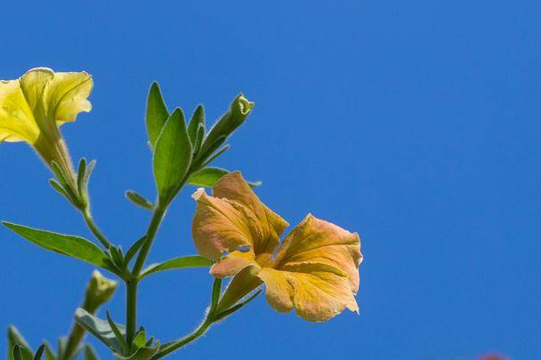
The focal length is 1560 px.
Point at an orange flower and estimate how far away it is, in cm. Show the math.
Pixel: (273, 259)
Opposite edges: (196, 210), (355, 300)
Size in pixels = √((355 - 196)² + (300 - 210)²) = 183 px
Physical size ≈ 5.7 cm
Depth = focal length · physical size / size in pixels = 1560 · 5.7 / 183 = 48.6 cm
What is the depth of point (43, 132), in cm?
51.8
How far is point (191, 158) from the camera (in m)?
0.501
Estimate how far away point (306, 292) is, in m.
0.480
